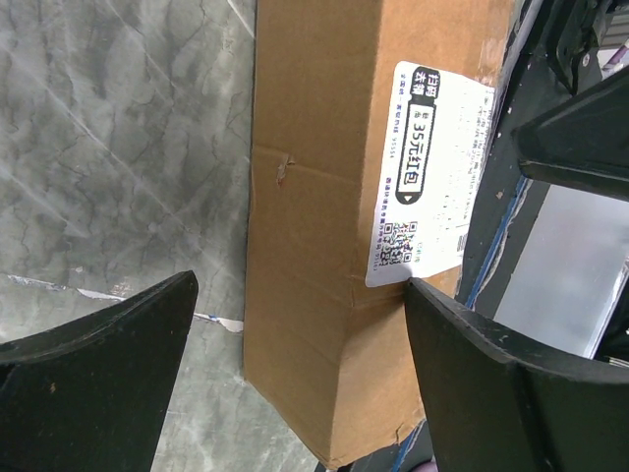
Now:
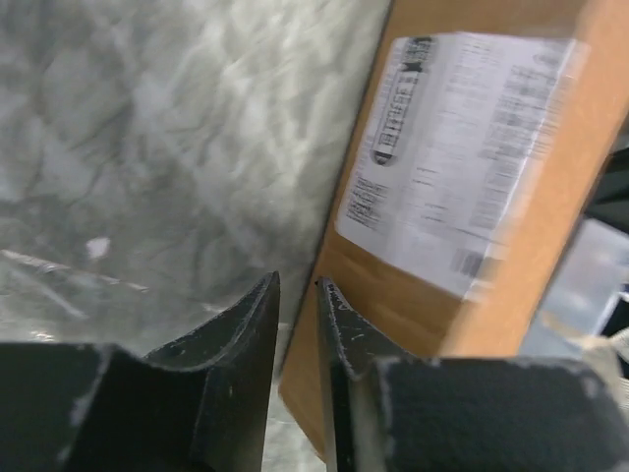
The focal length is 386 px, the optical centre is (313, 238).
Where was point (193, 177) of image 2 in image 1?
out of view
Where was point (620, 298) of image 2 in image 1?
[626, 278]
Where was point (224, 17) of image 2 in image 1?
out of view
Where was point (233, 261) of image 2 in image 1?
[42, 230]
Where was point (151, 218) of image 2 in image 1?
out of view
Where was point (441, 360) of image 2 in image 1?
on the gripper
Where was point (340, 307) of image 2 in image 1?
on the gripper
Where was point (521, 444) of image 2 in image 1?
on the gripper
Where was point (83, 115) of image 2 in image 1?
out of view
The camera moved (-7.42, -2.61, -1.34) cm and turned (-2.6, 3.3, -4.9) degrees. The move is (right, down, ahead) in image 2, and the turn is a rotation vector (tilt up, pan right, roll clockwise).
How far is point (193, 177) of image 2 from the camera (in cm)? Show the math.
In image 1: out of view, so can't triangulate
Estimated depth ≈ 12.3 cm
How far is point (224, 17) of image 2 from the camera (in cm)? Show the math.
In image 1: out of view, so can't triangulate
Estimated depth ≈ 11.1 cm
